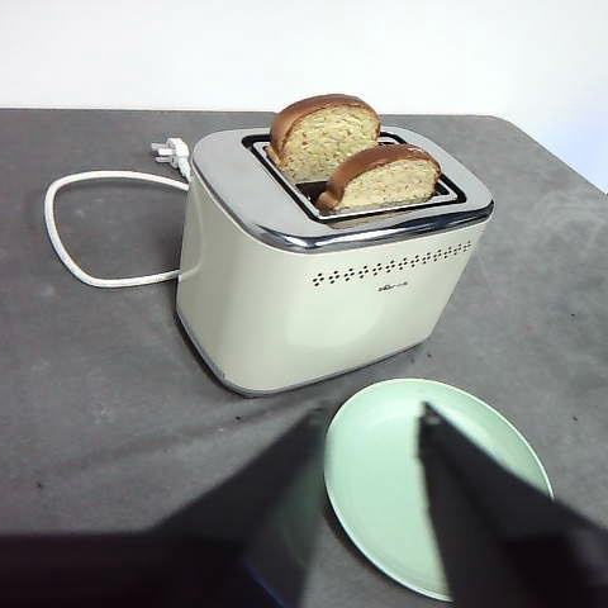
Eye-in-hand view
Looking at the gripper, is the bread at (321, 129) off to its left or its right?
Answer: Left
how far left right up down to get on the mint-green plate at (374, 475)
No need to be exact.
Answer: Right by 0 centimeters and down by 23 centimeters
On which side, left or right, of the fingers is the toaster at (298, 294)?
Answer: Left
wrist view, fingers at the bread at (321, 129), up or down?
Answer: Up
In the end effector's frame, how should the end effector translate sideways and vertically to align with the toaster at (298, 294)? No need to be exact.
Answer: Left by 5 centimeters and down by 6 centimeters
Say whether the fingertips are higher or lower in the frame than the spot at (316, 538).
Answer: Higher
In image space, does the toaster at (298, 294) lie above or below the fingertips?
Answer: Above
